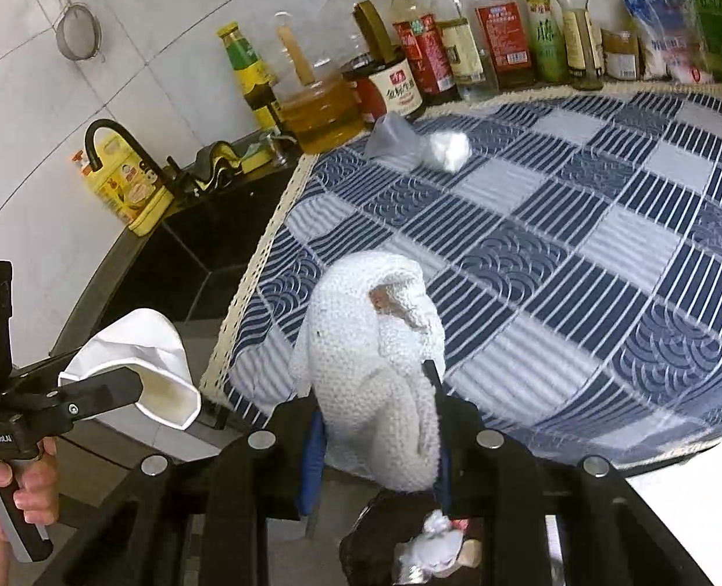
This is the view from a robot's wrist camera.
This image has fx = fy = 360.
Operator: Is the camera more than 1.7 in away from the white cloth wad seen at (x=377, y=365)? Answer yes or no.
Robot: yes
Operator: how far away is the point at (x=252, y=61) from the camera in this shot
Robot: 19.5 in
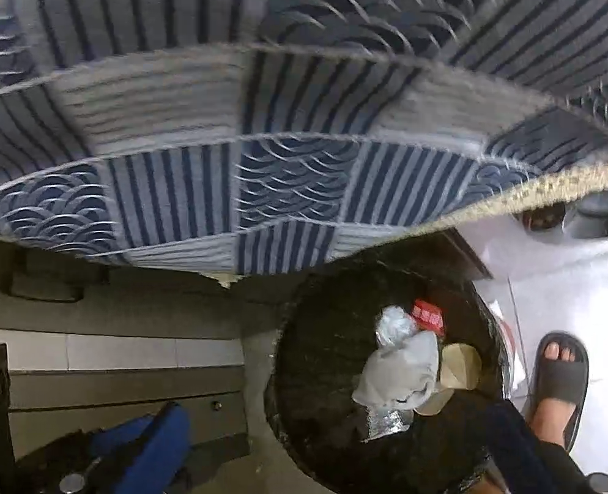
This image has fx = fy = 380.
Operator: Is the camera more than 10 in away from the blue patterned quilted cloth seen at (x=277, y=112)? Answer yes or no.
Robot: no
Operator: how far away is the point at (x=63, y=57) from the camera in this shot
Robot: 4.0 in
